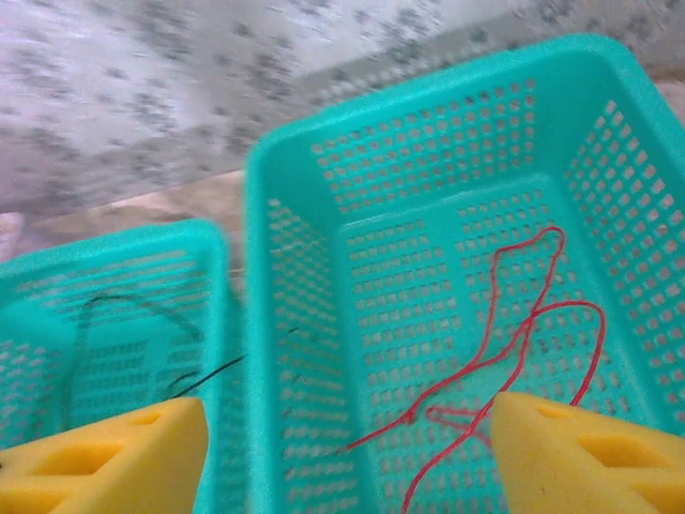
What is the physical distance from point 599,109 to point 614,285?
0.118m

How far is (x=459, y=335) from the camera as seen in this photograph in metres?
0.313

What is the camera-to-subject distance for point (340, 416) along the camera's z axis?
29.4cm

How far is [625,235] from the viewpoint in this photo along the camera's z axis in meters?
0.267

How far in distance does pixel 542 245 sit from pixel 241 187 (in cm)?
29.7

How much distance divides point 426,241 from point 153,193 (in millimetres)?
321

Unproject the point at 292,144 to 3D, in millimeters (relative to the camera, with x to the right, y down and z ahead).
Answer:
(-38, -84, 311)

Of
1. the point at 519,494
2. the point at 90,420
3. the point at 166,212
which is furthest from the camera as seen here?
the point at 166,212

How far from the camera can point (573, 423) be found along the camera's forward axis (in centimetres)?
7.4

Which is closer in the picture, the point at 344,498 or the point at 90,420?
the point at 344,498

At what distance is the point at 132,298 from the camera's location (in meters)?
0.362

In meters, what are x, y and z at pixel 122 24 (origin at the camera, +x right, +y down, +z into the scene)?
(-0.163, -0.171, 0.304)

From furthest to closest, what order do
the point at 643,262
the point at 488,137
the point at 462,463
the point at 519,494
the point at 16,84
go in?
the point at 16,84
the point at 488,137
the point at 462,463
the point at 643,262
the point at 519,494

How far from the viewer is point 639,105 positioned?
0.239 metres

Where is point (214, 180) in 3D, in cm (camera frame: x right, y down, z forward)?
(-14.3, -8.5, 46.0)

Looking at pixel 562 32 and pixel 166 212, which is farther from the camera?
pixel 166 212

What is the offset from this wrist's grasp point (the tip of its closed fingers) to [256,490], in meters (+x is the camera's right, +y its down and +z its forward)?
(-0.045, 0.082, 0.115)

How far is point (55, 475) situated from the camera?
0.208 feet

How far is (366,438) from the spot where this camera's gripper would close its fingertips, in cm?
22.0

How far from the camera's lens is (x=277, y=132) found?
313 mm

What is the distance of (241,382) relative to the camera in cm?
28.4

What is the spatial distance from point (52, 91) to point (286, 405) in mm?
330

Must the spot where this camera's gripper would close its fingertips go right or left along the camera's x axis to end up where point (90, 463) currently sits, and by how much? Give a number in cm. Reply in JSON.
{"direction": "left", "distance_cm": 4.6}

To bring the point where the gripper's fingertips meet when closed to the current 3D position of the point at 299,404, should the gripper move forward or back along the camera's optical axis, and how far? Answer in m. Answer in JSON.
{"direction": "forward", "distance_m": 0.159}

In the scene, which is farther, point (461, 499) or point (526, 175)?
point (526, 175)

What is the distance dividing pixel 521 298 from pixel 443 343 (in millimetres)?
67

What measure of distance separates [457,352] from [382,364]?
57mm
